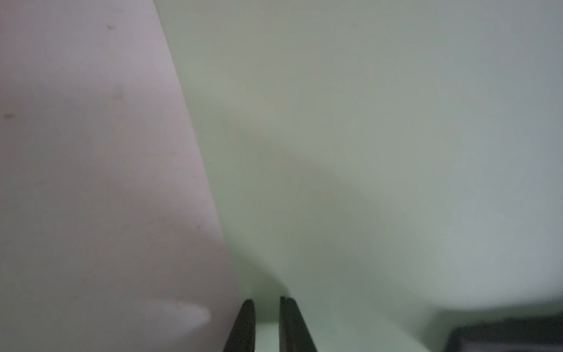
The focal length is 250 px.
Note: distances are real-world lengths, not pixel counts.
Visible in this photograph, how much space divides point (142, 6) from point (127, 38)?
0.01 metres

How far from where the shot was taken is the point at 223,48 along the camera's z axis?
8.6cm

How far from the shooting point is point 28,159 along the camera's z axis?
62 mm

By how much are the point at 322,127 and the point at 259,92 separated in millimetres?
27

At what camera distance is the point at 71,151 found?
0.07 m

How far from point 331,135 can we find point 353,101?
0.01 meters

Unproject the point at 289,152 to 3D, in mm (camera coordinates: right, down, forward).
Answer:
(3, -9, 96)

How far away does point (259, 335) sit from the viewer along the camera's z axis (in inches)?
3.90

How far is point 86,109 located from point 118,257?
0.137 feet

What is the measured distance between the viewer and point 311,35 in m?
0.09

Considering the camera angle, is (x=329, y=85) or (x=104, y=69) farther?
(x=329, y=85)

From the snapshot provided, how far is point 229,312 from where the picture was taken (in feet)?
0.30

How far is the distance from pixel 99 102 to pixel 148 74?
16 mm

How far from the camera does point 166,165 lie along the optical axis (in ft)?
0.26

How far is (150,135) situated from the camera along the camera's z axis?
0.252 feet

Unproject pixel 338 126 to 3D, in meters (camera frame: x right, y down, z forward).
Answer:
(0.022, -0.018, 0.096)

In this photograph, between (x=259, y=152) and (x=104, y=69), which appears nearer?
(x=104, y=69)

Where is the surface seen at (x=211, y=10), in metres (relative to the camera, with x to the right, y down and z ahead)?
(-0.024, -0.053, 0.083)

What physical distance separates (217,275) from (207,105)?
5.7 centimetres

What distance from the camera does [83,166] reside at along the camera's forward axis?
68mm
